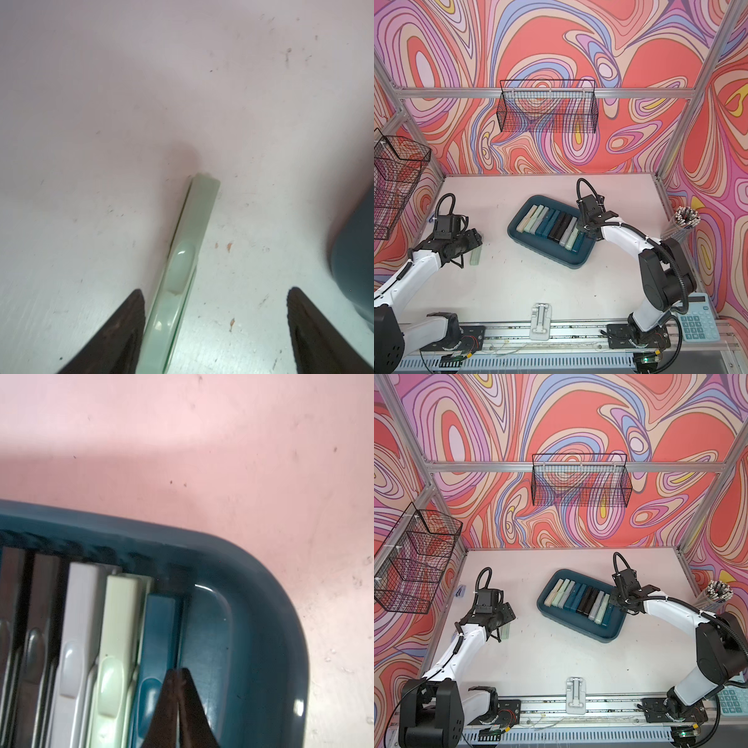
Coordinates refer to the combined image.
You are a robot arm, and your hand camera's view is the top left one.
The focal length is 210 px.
How should I move, left or right, to get my gripper in line with the storage box at column 373, row 226?
Right.

Is the storage box at column 373, row 226 beyond where the jaws end up after a 18 centimetres advance along their pointing direction? Reply YES or NO.
NO.

